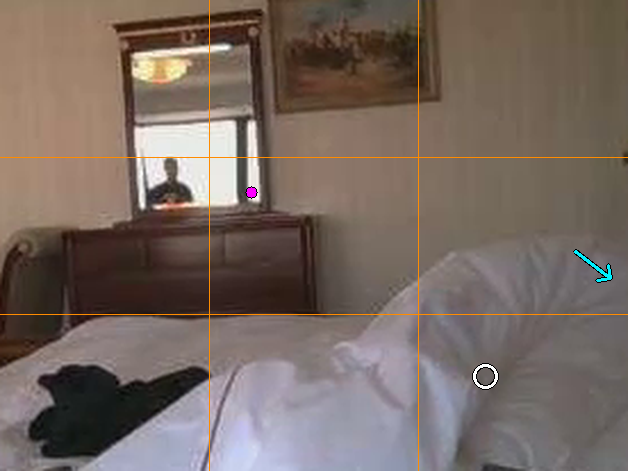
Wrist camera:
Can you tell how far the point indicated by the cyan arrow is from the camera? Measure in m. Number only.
1.43
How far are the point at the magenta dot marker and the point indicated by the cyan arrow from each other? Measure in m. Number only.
3.10
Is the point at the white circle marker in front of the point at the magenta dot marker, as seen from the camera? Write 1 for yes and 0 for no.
1
